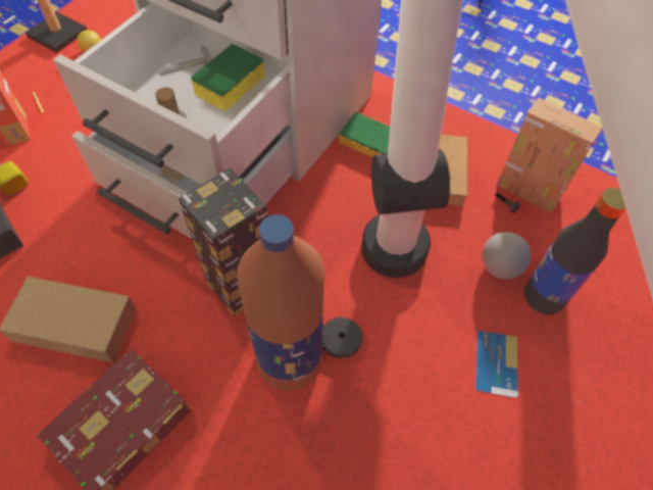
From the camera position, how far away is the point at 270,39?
703 millimetres

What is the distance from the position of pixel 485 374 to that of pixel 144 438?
0.438m

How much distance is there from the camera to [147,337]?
2.560ft

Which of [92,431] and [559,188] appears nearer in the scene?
[92,431]

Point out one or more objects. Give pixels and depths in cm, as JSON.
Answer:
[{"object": "box", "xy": [68, 319], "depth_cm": 75.1}, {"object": "charger", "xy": [8, 178], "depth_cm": 88.1}, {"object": "sponge", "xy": [365, 135], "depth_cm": 95.5}, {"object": "bottle", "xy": [573, 255], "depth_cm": 69.3}]

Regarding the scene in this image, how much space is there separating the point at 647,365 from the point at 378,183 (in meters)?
0.440

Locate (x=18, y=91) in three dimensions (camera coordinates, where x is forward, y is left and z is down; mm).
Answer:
(1033, 560, -280)

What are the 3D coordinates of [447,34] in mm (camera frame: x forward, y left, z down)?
(554, -117, -204)

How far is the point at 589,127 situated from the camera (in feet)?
2.574

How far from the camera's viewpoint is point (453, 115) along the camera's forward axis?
3.333 ft

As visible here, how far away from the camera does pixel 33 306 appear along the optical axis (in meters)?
0.759

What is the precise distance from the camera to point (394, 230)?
0.770m

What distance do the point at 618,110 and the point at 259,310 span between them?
14.90 inches

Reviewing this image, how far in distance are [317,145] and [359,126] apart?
8.8 centimetres

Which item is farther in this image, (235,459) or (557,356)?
(557,356)

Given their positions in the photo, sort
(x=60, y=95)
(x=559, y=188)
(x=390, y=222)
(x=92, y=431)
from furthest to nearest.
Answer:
1. (x=60, y=95)
2. (x=559, y=188)
3. (x=390, y=222)
4. (x=92, y=431)

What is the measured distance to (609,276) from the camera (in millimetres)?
845

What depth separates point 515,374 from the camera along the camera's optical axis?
761mm
